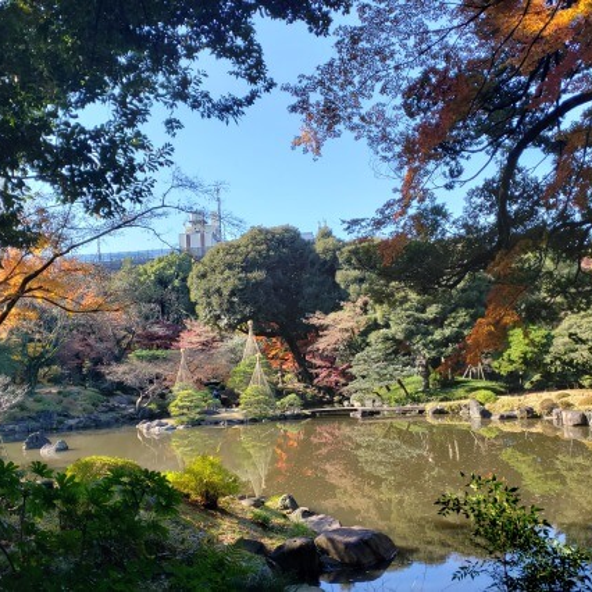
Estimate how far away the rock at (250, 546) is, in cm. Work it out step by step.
Edges: (234, 541), (268, 552)
Real size ≈ 28.6 cm
Size in pixels = √((268 - 234)² + (552 - 541)²) = 36 px
Focal length ≈ 590 px
Distance from the camera = focal length · real size / size in pixels = 590 · 28.6 / 36 = 468.7 cm
